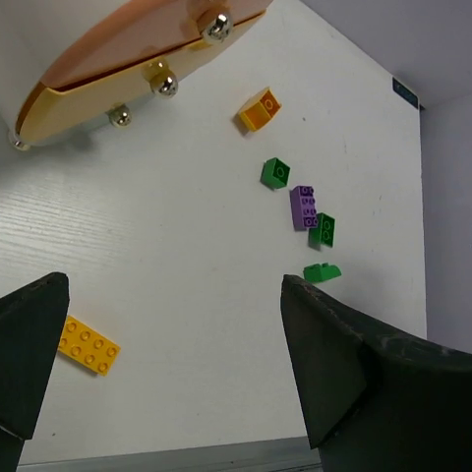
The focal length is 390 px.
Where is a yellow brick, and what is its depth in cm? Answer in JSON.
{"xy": [88, 344], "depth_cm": 36.9}
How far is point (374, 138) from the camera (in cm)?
74.0
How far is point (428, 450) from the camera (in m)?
0.063
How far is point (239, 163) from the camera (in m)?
0.531
